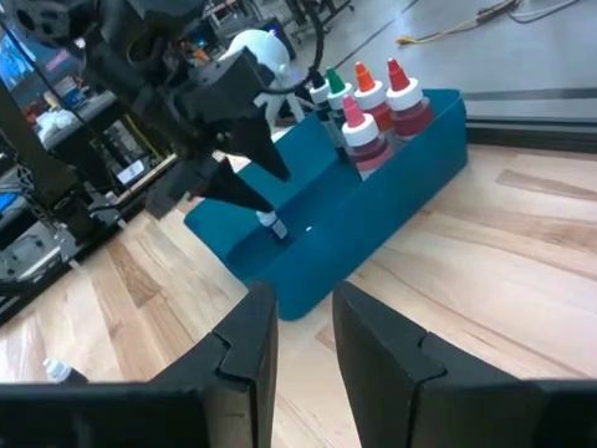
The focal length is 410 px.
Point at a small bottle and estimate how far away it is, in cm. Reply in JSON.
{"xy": [409, 105], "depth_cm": 33.6}
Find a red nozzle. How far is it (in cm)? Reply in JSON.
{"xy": [398, 80], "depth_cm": 33.6}
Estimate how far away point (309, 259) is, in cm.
31.9
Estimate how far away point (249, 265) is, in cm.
43.5
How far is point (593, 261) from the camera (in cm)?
24.8
